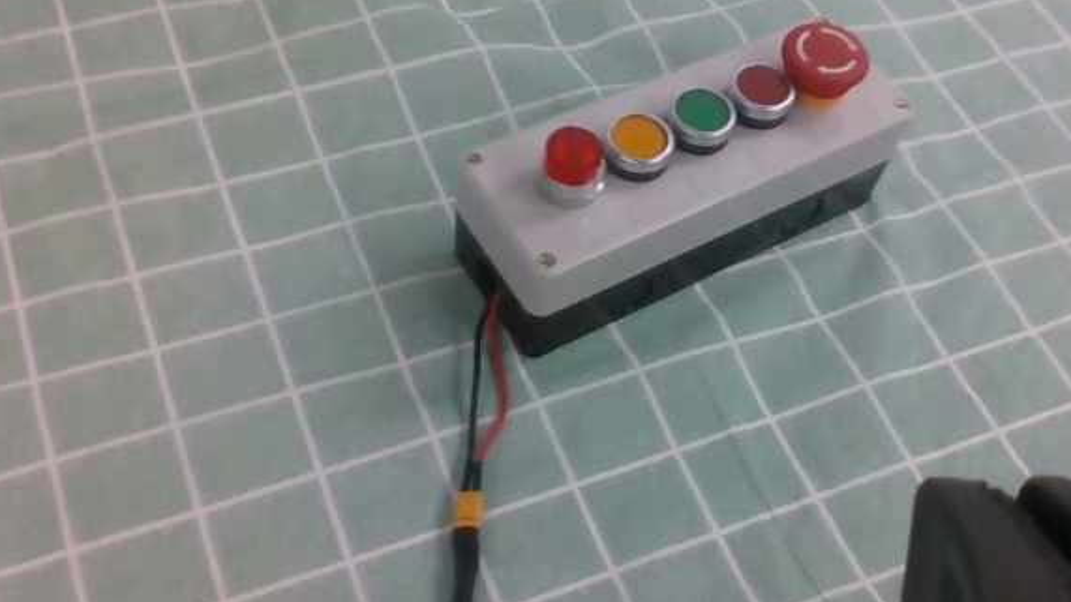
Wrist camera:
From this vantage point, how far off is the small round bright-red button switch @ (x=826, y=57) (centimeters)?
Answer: 49.8 cm.
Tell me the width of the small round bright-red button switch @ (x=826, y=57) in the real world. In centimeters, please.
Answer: 3.7 cm.
